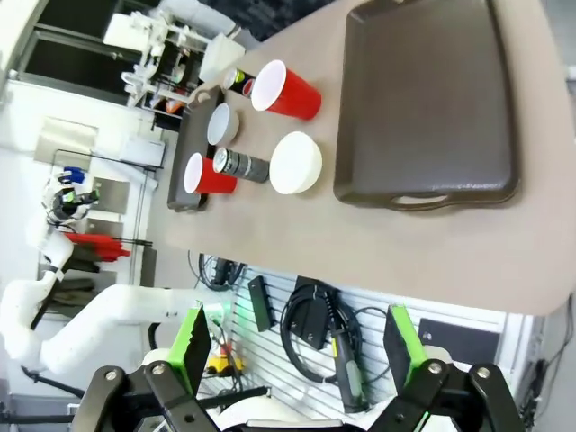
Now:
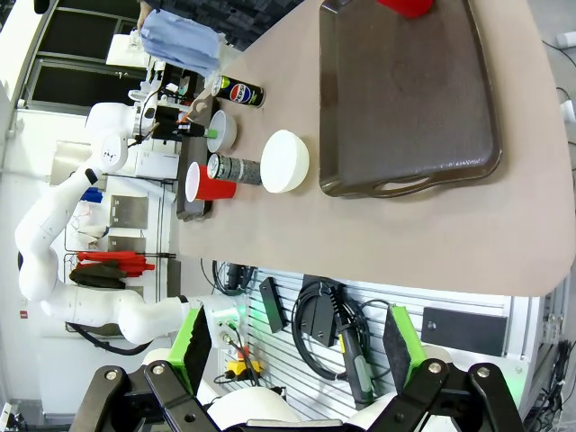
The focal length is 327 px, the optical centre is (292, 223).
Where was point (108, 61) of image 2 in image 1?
[105, 41]
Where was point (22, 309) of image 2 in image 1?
out of view
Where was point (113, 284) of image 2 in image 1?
[87, 268]
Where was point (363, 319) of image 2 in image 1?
[356, 324]
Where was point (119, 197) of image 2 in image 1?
[101, 180]
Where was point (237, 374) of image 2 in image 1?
[218, 371]
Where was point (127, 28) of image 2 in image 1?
[127, 8]
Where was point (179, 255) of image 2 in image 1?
[160, 244]
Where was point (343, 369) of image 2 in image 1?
[331, 373]
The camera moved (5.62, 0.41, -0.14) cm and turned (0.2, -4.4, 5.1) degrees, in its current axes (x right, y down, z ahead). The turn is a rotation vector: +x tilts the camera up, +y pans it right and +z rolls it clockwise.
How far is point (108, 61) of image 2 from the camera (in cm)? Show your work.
Same point in image 1: (105, 41)
Lens distortion: too large to triangulate
Depth by eye ~ 250.8 cm
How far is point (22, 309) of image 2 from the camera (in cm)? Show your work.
Same point in image 1: out of view, so can't triangulate
Depth by eye ~ 272.9 cm
